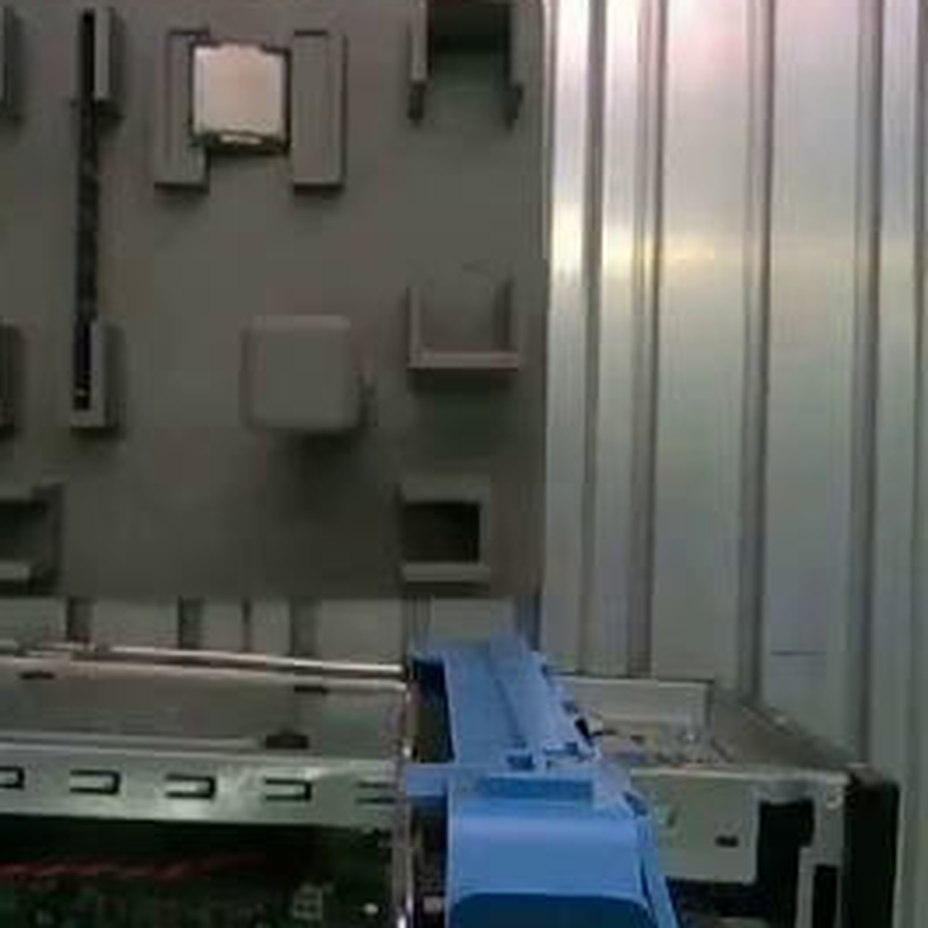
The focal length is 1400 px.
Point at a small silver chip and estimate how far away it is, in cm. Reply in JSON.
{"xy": [236, 78], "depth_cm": 48.2}
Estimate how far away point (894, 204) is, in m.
0.503
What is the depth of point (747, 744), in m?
0.379
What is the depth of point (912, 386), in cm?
50.5
